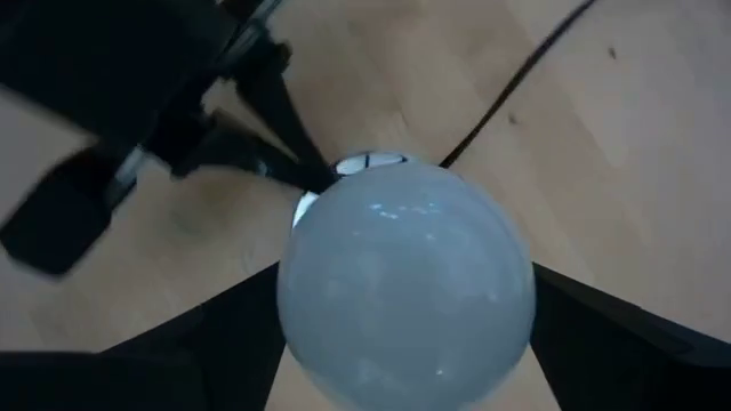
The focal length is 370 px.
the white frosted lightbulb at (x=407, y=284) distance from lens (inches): 3
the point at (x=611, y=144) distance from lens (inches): 9
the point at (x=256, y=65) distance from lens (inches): 6
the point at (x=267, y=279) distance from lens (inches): 4
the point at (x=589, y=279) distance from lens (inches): 9
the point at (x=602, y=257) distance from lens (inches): 9
